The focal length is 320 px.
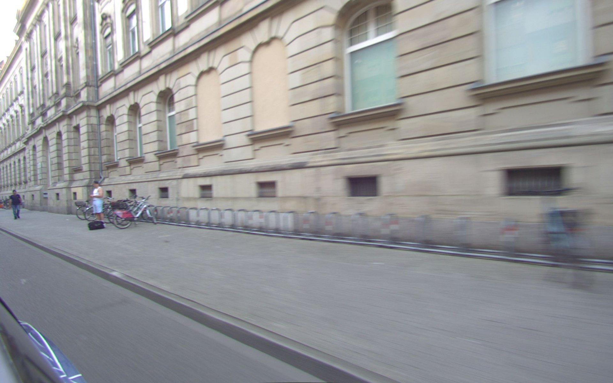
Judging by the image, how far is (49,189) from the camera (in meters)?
24.3

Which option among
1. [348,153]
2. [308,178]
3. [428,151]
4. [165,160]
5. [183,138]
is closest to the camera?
[428,151]

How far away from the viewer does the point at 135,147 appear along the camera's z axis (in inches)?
682

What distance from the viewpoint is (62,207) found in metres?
21.6

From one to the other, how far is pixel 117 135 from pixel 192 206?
1045 centimetres

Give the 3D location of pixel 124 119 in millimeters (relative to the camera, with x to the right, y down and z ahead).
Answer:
(-9669, -3742, 17324)

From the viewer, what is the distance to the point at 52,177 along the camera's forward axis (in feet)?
80.3

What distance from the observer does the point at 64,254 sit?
7.71 m

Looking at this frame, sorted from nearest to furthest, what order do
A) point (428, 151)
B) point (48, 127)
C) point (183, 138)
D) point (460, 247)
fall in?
point (460, 247) → point (428, 151) → point (183, 138) → point (48, 127)

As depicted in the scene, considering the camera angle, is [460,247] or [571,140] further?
[460,247]

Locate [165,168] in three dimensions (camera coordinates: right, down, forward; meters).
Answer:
(-6.25, -0.97, 14.64)

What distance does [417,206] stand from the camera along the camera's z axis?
265 inches

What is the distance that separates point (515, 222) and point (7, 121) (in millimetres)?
59349

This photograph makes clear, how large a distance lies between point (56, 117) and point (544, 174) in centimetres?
2738

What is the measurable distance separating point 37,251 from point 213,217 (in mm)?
5026

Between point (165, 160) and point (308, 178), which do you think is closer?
point (308, 178)

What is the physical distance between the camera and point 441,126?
21.8ft

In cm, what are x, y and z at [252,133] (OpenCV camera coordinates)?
(-162, -184, 1055)

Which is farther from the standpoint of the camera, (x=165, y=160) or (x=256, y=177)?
(x=165, y=160)

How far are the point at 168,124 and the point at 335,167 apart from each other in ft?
34.0

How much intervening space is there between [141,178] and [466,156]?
584 inches

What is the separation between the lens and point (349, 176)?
7.83m

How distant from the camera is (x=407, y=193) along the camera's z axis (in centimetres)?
688
